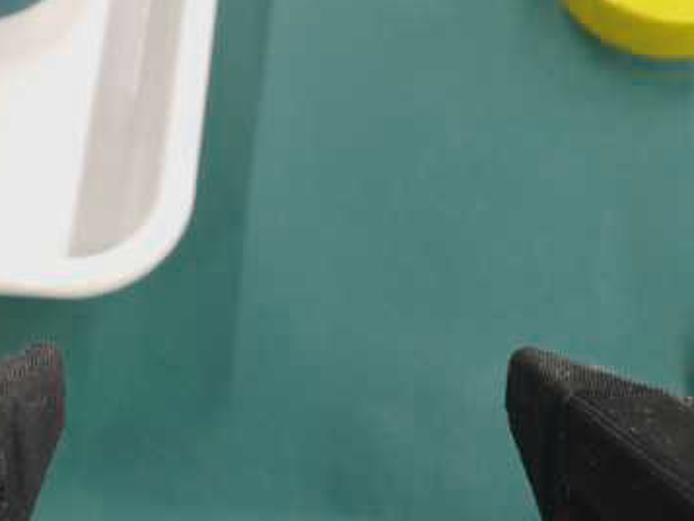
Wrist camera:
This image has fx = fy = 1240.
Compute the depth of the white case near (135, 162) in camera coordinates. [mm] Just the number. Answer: 378
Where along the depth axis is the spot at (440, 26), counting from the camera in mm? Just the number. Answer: 412
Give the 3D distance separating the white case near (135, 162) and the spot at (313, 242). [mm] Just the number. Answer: 60
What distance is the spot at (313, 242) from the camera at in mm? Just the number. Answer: 375
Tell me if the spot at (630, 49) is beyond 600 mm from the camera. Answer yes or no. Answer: no
